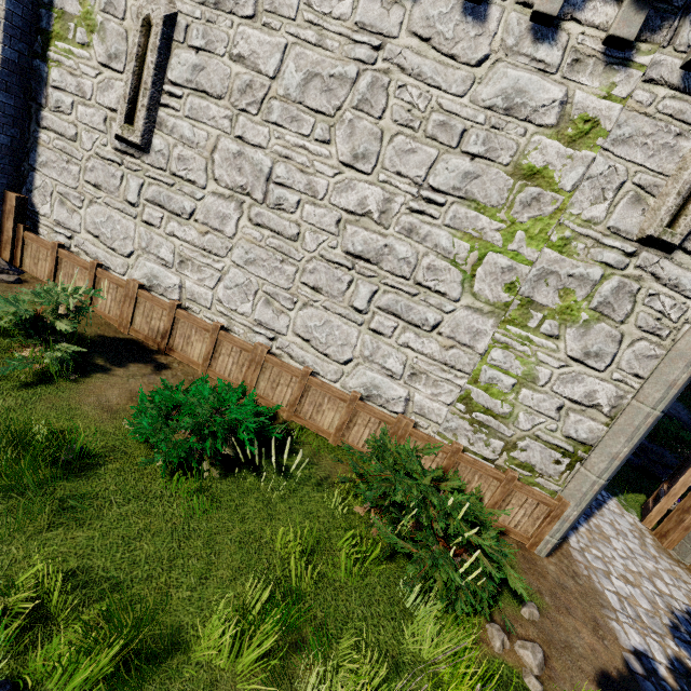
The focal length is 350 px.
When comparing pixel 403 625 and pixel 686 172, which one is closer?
pixel 403 625

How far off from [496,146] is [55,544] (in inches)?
285

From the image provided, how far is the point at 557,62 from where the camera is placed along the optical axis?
4.74 m

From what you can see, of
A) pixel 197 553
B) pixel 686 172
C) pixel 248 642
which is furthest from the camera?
pixel 686 172

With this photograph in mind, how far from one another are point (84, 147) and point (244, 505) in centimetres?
749

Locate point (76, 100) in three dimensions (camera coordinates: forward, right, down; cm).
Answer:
(665, -519, -471)

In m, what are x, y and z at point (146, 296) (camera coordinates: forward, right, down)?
(6.98, -4.02, -0.99)

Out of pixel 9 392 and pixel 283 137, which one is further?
pixel 283 137

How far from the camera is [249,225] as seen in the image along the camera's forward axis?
6332 mm

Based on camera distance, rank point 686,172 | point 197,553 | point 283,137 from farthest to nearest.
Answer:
point 283,137
point 686,172
point 197,553

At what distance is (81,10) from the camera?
6.23 m

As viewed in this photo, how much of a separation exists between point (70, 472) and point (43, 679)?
1982 mm

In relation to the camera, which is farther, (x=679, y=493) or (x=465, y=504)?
(x=679, y=493)

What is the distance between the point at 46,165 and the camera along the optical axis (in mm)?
7133

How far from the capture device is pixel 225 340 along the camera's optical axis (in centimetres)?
675

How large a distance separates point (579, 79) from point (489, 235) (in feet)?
7.37

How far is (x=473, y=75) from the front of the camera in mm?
5008

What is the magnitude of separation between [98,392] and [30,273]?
173 inches

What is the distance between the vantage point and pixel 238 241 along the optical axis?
6.46 meters

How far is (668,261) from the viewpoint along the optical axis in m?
4.89

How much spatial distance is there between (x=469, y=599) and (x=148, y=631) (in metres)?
3.28

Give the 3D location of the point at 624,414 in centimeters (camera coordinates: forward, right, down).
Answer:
(537, 434, 107)

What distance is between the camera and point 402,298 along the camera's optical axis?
5.95 metres
